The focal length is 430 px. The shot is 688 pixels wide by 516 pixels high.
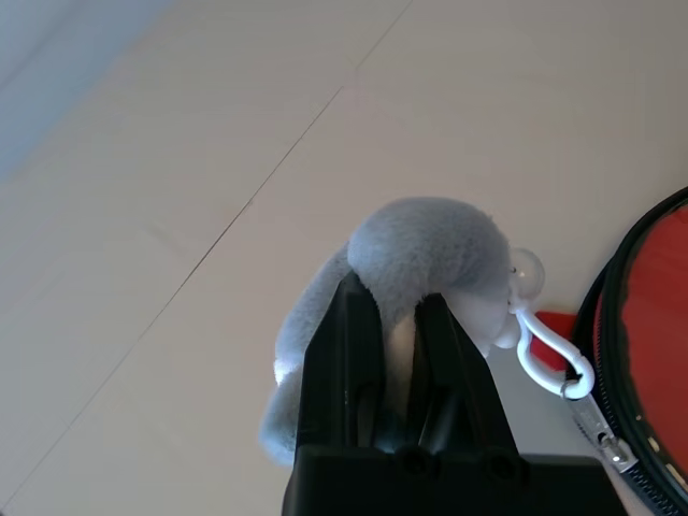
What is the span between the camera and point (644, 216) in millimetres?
196

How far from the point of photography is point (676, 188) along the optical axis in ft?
0.646

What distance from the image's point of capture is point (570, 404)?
183 millimetres

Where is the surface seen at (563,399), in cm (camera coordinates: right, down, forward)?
(9.7, 6.2, 18.7)

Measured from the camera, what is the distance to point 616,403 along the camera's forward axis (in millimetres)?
165

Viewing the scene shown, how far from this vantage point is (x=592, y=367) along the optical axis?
179 millimetres

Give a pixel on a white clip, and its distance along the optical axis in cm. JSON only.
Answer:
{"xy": [550, 353], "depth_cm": 19.2}

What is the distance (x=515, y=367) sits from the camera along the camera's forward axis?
0.207 metres

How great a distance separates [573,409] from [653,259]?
75 millimetres

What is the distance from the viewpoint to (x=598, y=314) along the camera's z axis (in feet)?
0.613

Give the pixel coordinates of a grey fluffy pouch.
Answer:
[430, 242]

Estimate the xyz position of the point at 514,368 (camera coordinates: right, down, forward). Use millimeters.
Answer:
(83, 53, 207)

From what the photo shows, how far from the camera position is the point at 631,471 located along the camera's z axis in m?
0.159
